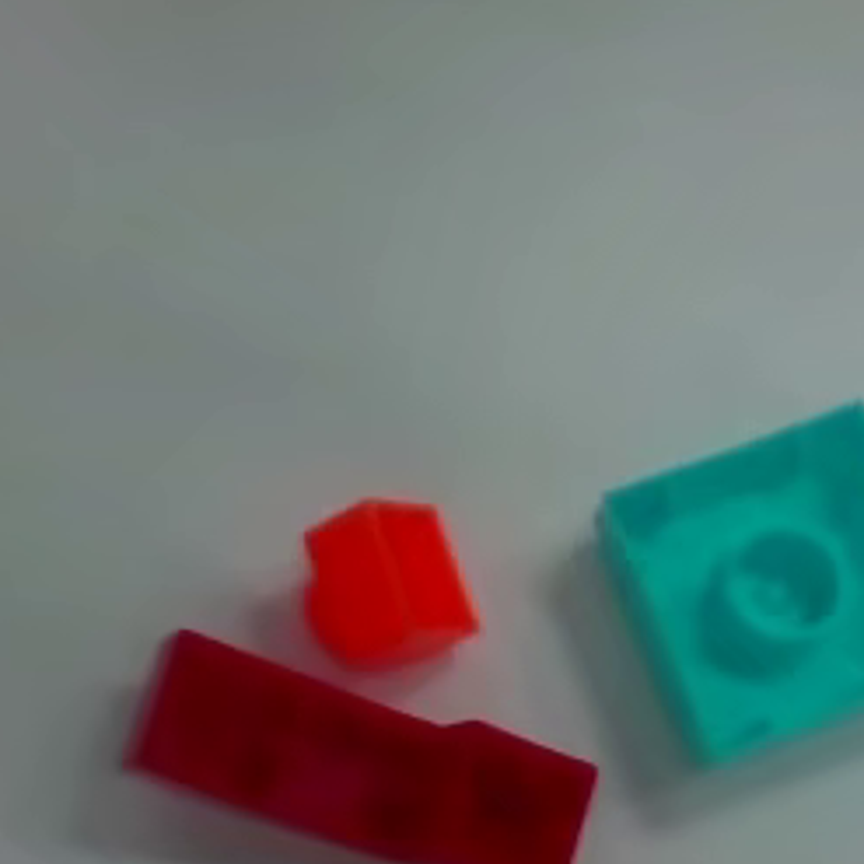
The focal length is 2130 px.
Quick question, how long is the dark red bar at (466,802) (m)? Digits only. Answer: 0.05
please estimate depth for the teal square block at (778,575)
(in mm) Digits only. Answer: 236
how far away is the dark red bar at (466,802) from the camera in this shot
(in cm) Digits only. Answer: 23
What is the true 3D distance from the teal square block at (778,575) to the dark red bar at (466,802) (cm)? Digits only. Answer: 4
